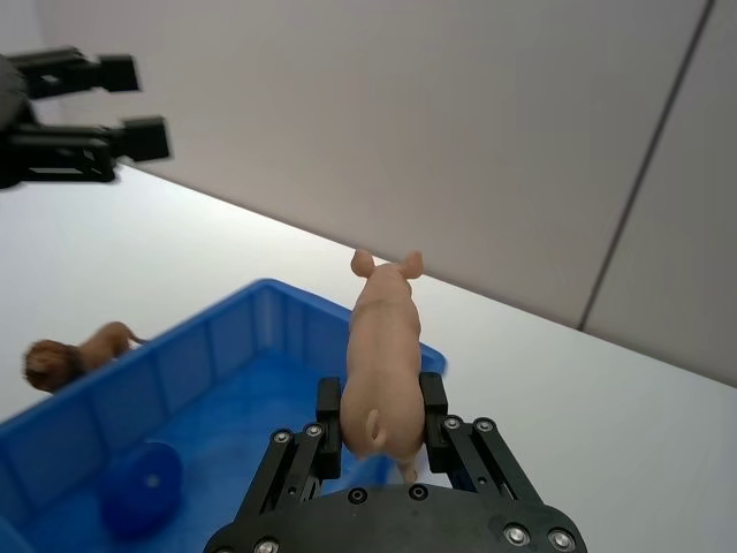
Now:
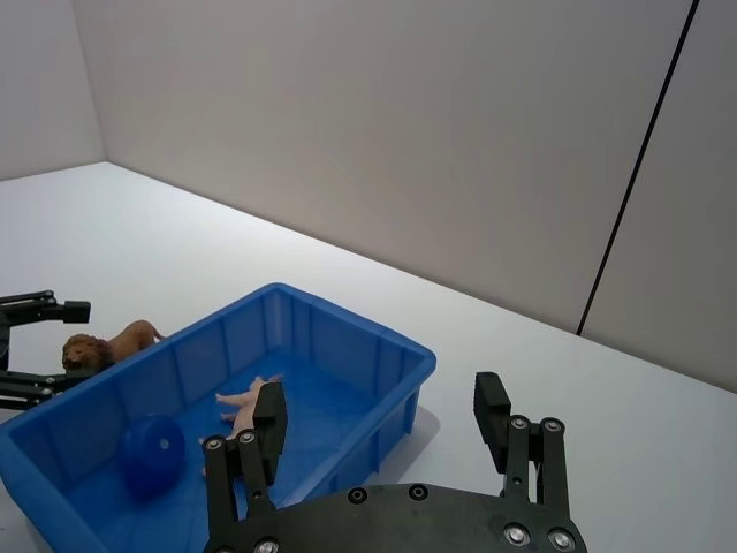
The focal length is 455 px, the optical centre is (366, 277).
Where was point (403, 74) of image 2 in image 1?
[399, 54]
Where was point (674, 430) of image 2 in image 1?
[686, 430]
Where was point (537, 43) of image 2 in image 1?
[545, 22]
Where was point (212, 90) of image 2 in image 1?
[190, 70]
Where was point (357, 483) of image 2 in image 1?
hidden
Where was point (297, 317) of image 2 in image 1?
[290, 316]
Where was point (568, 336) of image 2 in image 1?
[570, 333]
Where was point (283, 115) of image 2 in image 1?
[268, 98]
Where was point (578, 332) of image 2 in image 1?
[581, 328]
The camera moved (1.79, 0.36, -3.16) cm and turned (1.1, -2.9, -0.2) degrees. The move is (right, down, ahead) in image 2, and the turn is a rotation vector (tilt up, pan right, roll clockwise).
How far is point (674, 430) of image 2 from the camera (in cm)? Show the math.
In image 1: (686, 430)
Lens distortion: small
Corrected for the turn = (686, 430) rotated by (-1.1, 2.9, 0.2) degrees = (724, 447)
Disparity in x = 724 - 674 = 50 px
Pixels from centre = 724 - 366 = 358 px
Depth = (focal length × move right - pixels from centre × move ahead) / disparity = (455 × 1.79 - 358 × (-3.16)) / 50 = (814.45 - (-1131.28)) / 50 = 1945.73 / 50 = 38.9 cm
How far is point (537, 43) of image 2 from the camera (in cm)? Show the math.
In image 1: (545, 22)
Lens distortion: small
Corrected for the turn = (545, 22) rotated by (-1.1, 2.9, 0.2) degrees = (571, 29)
Disparity in x = 571 - 537 = 34 px
Pixels from centre = 571 - 366 = 205 px
Depth = (focal length × move right - pixels from centre × move ahead) / disparity = (455 × 1.79 - 205 × (-3.16)) / 34 = (814.45 - (-647.8)) / 34 = 1462.25 / 34 = 43.0 cm
